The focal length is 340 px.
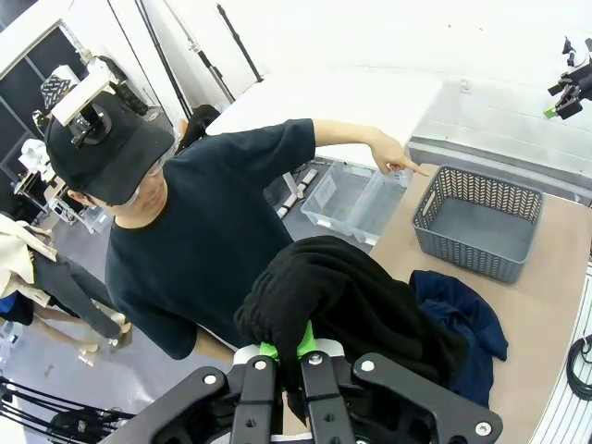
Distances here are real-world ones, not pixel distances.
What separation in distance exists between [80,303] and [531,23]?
123.20 inches

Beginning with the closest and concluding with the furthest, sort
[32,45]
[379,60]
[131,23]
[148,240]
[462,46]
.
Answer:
[148,240] → [462,46] → [379,60] → [131,23] → [32,45]

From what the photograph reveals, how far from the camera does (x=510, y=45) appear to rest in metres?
1.261

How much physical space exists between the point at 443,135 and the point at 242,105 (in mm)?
1352

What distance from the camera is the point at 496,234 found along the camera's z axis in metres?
0.784

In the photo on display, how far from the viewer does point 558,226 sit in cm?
70.9

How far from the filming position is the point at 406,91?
4.287 ft

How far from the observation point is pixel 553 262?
0.665 m

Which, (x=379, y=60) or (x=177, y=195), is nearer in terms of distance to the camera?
(x=177, y=195)

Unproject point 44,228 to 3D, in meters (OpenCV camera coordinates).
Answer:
(-4.238, 0.046, 4.544)

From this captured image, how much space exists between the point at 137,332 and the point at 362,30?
265.5 centimetres

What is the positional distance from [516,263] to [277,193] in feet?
6.716

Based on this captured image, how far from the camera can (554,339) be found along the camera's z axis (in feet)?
1.861

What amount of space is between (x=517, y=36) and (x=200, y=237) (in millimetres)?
1679

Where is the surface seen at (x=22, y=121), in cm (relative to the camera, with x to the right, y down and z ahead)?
(-479.9, -182.5, 426.3)

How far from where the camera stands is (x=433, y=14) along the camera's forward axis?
1412mm

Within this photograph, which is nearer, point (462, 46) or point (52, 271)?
point (462, 46)

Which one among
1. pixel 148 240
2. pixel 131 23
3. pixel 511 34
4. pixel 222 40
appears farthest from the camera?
pixel 131 23

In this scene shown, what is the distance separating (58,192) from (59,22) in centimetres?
353.7

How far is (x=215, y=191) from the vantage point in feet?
2.367

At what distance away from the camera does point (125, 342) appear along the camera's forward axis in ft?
7.513

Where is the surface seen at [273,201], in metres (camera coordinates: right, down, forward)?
(-0.165, -0.181, 2.499)

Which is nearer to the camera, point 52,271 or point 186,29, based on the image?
point 52,271
